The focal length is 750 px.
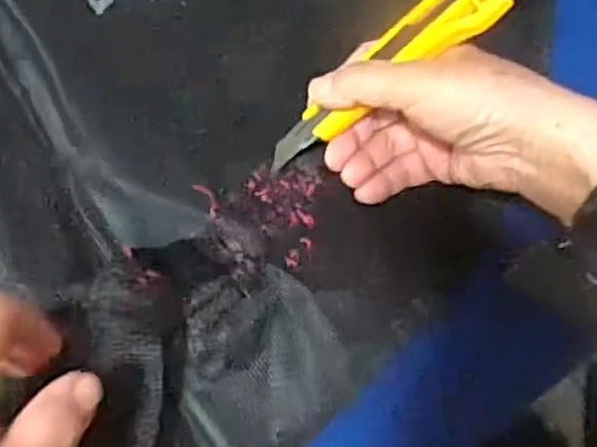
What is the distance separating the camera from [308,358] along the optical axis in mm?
387

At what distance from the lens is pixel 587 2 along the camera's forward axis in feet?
2.169

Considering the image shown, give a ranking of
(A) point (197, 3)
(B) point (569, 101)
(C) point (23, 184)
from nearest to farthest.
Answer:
(B) point (569, 101)
(C) point (23, 184)
(A) point (197, 3)

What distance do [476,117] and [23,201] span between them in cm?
26.4

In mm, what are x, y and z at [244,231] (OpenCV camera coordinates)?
(-30, 4, 413)

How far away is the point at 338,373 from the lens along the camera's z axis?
1.276ft

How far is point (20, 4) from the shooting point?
0.516 meters

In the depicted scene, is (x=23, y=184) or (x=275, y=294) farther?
(x=23, y=184)

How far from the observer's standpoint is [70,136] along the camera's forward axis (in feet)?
1.529

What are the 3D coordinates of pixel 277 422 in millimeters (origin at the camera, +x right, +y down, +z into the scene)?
(-11, 102, 386)

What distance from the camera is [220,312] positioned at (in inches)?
15.82

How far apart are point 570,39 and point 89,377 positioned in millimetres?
552

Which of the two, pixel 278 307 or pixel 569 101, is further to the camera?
pixel 278 307

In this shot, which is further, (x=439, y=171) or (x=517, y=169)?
(x=439, y=171)

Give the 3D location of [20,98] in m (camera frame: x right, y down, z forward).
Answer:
(-0.180, -0.081, 0.480)

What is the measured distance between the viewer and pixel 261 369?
1.294ft

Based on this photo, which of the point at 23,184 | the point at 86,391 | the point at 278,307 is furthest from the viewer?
the point at 23,184

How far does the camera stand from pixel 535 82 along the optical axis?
1.220ft

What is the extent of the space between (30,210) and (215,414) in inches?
6.45

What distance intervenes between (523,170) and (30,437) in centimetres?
25.5

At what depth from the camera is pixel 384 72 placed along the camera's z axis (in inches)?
15.76

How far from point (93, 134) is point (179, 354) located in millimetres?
158

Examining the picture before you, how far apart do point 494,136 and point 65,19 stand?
1.011 ft
